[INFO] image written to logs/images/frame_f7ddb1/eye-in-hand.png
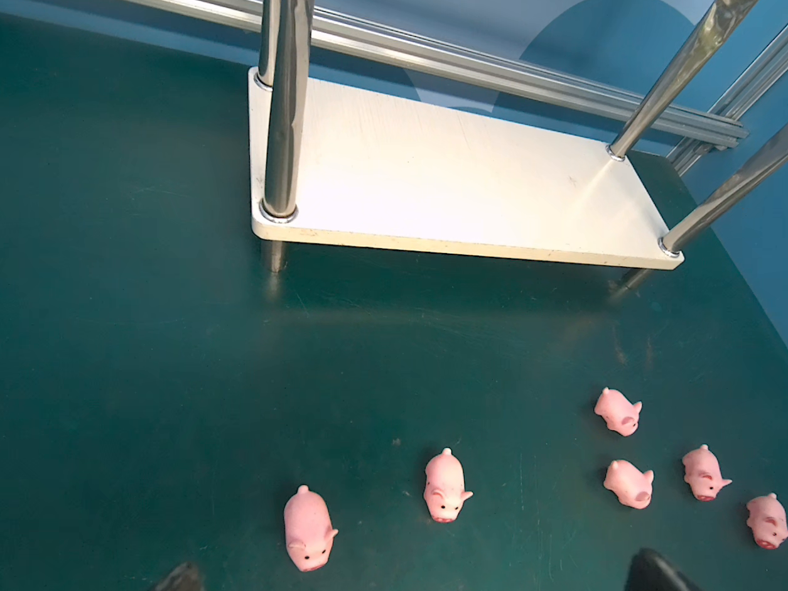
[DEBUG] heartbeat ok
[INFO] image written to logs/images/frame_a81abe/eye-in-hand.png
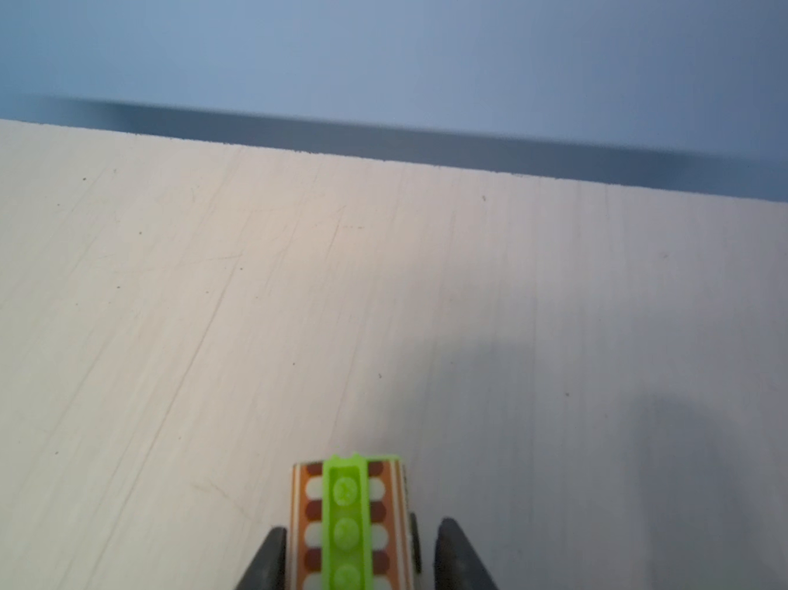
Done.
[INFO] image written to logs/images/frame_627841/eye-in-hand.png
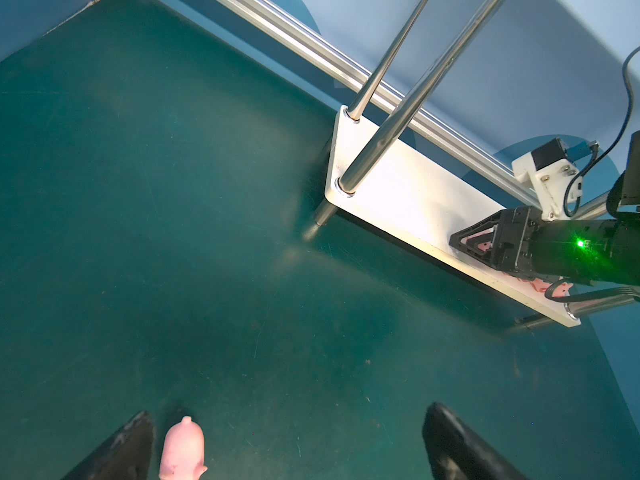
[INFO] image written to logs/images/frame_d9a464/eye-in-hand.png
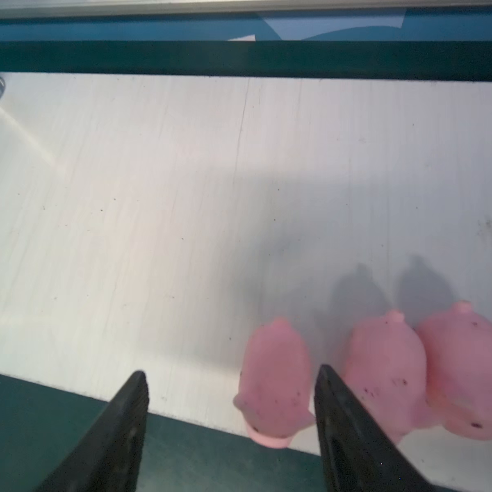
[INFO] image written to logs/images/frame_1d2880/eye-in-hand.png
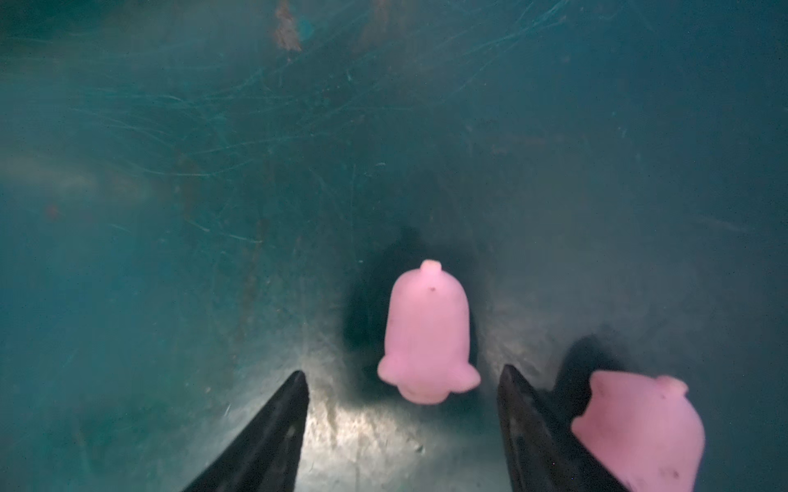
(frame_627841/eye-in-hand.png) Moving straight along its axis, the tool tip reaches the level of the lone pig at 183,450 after 2.3 in.
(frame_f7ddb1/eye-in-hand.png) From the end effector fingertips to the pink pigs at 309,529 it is 8.2 in.
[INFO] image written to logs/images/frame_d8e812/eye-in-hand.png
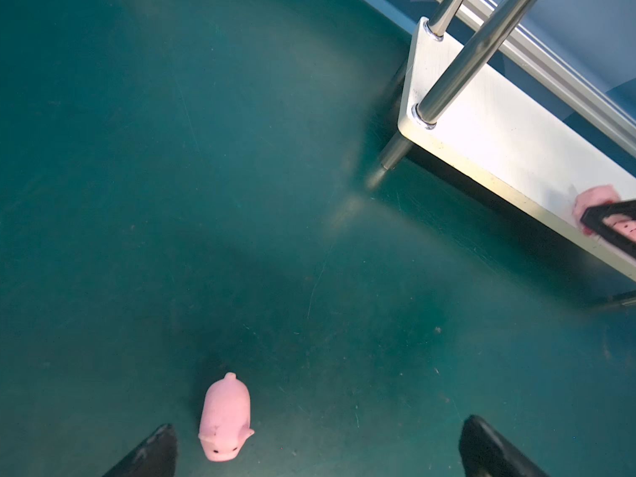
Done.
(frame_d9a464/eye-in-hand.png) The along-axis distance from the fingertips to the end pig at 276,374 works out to 0.6 in.
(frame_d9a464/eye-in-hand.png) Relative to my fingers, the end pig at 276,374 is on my right.
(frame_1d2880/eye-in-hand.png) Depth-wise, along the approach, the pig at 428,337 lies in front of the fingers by 0.2 in.
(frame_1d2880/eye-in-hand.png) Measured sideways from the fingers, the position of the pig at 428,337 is 0.5 in right.
